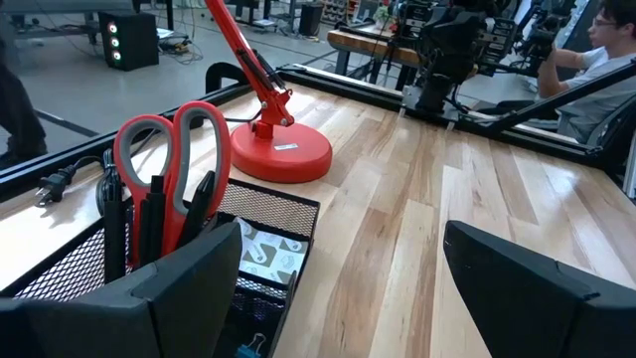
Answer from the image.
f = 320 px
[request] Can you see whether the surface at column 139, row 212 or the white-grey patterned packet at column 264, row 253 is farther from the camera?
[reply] The white-grey patterned packet at column 264, row 253
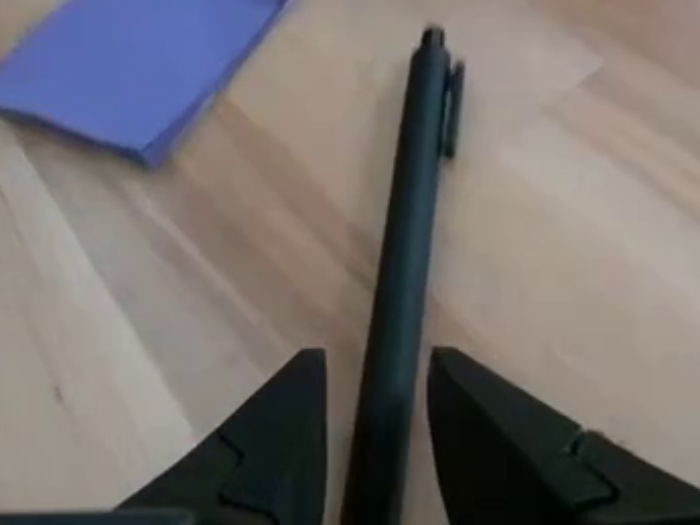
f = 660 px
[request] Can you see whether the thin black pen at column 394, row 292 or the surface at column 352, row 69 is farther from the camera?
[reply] The surface at column 352, row 69
